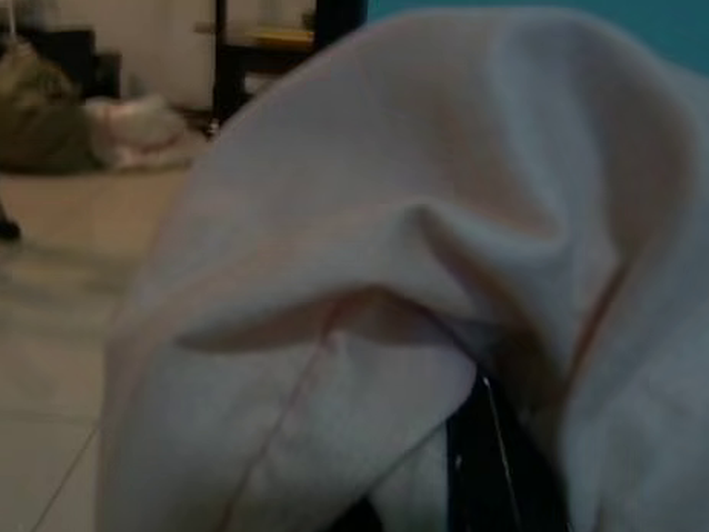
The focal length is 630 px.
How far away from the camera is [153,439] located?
0.227 feet

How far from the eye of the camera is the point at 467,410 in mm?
77

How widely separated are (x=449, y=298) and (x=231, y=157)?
0.046 m

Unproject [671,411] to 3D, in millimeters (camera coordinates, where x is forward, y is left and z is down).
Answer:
(77, -39, 18)

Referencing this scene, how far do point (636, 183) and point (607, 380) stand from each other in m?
0.026

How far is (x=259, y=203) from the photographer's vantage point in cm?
9.4

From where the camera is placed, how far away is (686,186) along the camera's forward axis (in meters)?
0.076

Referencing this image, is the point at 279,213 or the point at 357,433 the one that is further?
the point at 279,213

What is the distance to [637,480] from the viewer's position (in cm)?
7.5

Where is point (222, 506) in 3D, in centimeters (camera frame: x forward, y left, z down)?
(6.7, 1.4, 2.6)

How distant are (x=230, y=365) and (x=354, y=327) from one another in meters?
0.015

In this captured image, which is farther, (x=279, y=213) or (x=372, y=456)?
(x=279, y=213)

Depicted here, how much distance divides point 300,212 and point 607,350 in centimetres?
4.5

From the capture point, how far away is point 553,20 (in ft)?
0.269

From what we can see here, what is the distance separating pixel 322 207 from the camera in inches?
3.53

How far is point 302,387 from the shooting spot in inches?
2.80

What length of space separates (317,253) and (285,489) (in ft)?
0.088

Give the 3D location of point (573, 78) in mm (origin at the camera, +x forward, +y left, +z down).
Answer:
(83, -29, -25)

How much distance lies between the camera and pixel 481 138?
82 millimetres
